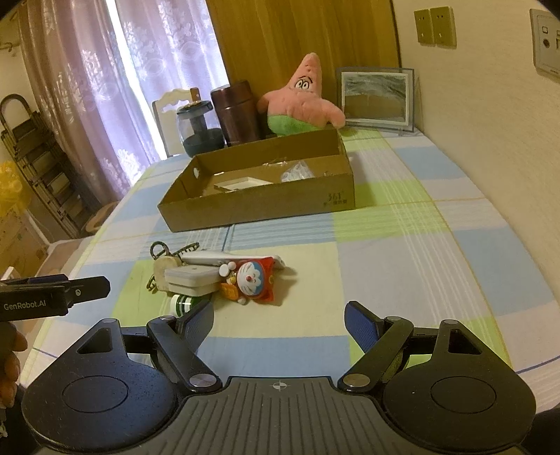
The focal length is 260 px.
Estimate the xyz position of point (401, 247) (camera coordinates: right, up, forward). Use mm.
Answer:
(163, -7, 326)

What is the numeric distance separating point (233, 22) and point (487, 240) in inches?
30.25

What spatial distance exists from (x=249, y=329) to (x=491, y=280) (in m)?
0.306

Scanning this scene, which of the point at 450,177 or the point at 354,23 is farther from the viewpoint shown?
the point at 354,23

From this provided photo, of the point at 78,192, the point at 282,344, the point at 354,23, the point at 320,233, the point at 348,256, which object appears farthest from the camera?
the point at 78,192

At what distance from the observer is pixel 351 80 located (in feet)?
1.950

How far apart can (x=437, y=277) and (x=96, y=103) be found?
2119 mm

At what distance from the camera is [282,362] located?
0.813 feet

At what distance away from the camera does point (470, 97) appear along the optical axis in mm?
326

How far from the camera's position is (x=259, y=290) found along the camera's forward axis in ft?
0.959

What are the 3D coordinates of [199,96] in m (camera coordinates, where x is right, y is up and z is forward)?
(-0.422, 0.761, 1.177)

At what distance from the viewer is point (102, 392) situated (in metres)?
0.044

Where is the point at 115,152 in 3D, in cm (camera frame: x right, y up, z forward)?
(-124.5, 67.7, 162.0)

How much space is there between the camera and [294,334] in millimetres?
270

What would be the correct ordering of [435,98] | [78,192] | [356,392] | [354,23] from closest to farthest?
[356,392]
[435,98]
[354,23]
[78,192]

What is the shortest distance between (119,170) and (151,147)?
0.399 meters

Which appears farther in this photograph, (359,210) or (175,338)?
(359,210)

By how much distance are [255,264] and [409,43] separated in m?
0.678

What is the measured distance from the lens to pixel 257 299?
0.317 m

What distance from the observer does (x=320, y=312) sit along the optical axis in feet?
0.932

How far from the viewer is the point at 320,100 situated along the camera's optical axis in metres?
0.587

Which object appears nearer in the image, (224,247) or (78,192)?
(224,247)

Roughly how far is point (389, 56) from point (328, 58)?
0.598 feet
